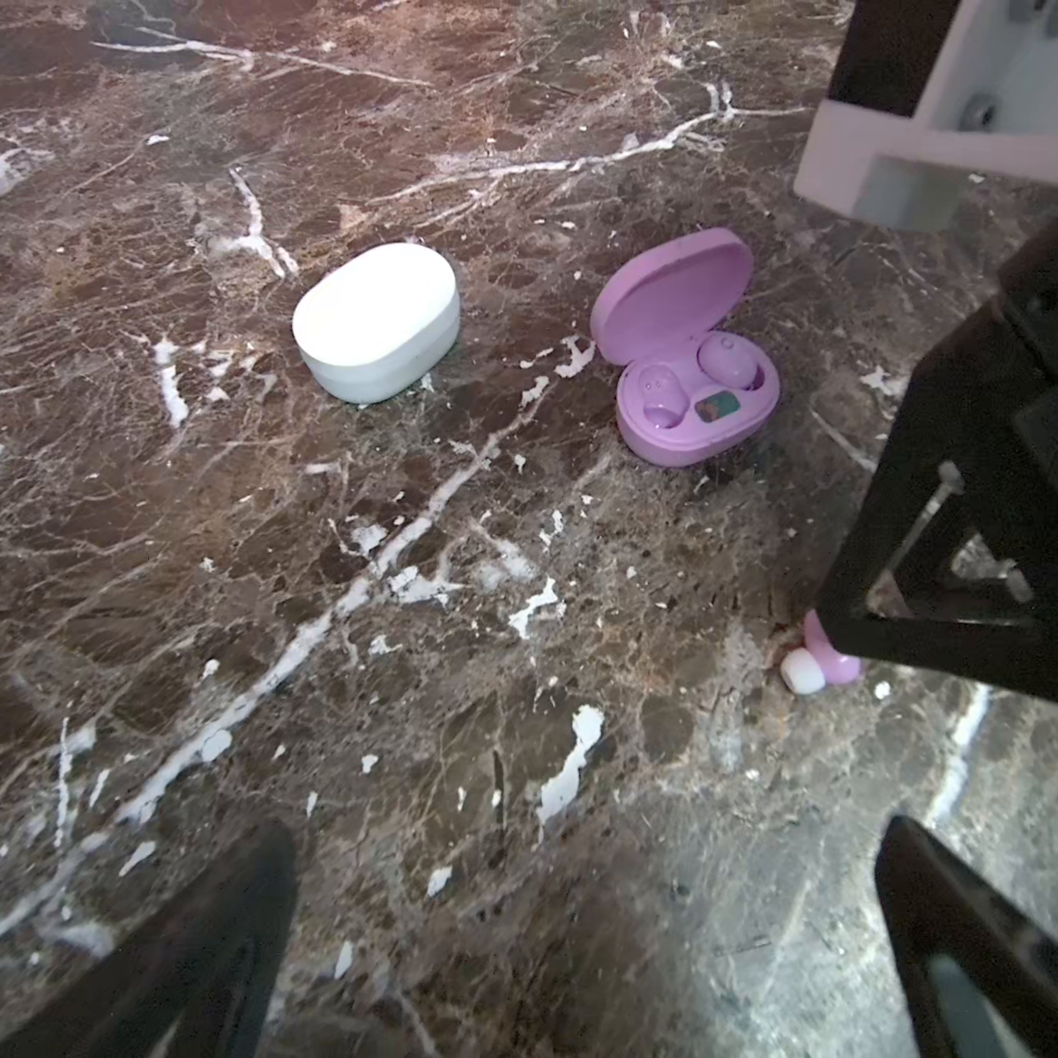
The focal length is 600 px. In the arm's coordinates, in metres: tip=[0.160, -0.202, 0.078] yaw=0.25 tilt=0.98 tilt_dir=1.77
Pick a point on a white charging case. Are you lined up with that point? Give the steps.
White charging case: at (376, 321)
Where the gripper would land, going straight down: (552, 859)
Error right in the picture ≈ -0.061 m
Error up in the picture ≈ 0.148 m
Picture right, in the arm's axes = (cos(yaw), sin(yaw)) = (cos(0.25), sin(0.25)) = (0.969, 0.247)
Picture up, in the arm's axes = (-sin(yaw), cos(yaw)) = (-0.247, 0.969)
Move = error right × picture right + error up × picture up = -0.061 × (0.969, 0.247) + 0.148 × (-0.247, 0.969) = (-0.096, 0.128) m
New position = tip + move = (0.160, -0.202) + (-0.096, 0.128) = (0.064, -0.074) m
Distance to move = √((-0.096)² + 0.128²) = 0.160 m
Lined up (within 0.02 m)? 0.160 ≥ 0.02, so no
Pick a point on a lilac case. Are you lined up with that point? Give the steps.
Lilac case: at (698, 380)
Where the gripper would land, going straight down: (552, 859)
Error right in the picture ≈ 0.048 m
Error up in the picture ≈ 0.136 m
Picture right, in the arm's axes = (cos(yaw), sin(yaw)) = (cos(0.25), sin(0.25)) = (0.969, 0.247)
Picture up, in the arm's axes = (-sin(yaw), cos(yaw)) = (-0.247, 0.969)
Move = error right × picture right + error up × picture up = 0.048 × (0.969, 0.247) + 0.136 × (-0.247, 0.969) = (0.013, 0.144) m
New position = tip + move = (0.160, -0.202) + (0.013, 0.144) = (0.173, -0.058) m
Distance to move = √(0.013² + 0.144²) = 0.145 m
Lined up (within 0.02 m)? 0.145 ≥ 0.02, so no
